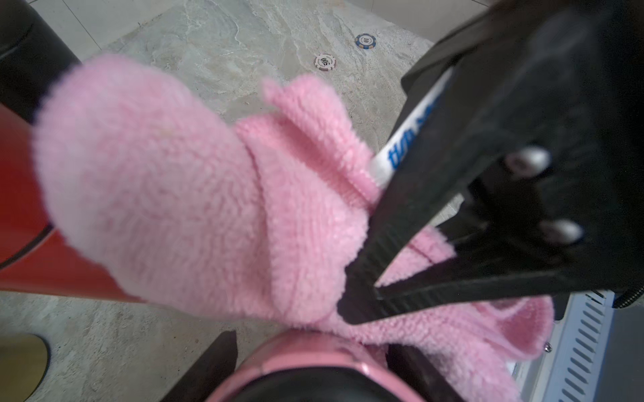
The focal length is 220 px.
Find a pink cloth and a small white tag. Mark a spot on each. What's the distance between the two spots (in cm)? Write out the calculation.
Pink cloth: at (238, 230), depth ≈ 5.2 cm
Small white tag: at (383, 165), depth ≈ 6.1 cm
Gap in the image plane ≈ 4.0 cm
Depth gap = 6.1 - 5.2 = 0.9 cm
Total distance = √(gap in the image plane² + depth gap²) = √(4.0² + 0.9²) = 4.1 cm
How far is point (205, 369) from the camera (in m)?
0.07
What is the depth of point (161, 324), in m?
0.25
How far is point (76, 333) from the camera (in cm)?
24.2
